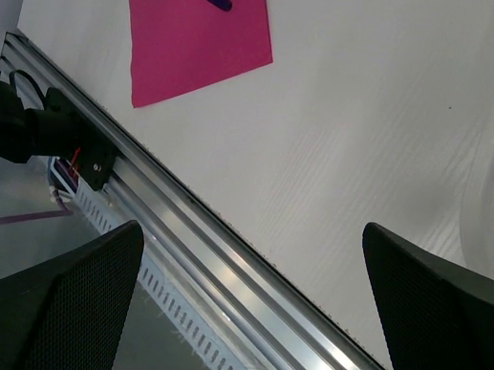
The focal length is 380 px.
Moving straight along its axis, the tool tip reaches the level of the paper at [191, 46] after 11.4 inches.
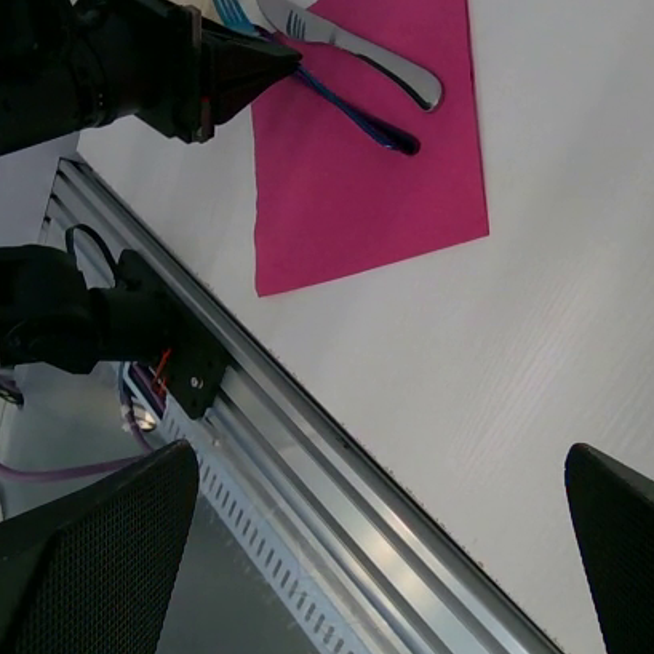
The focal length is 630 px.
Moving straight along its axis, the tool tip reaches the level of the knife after 16.3 inches.
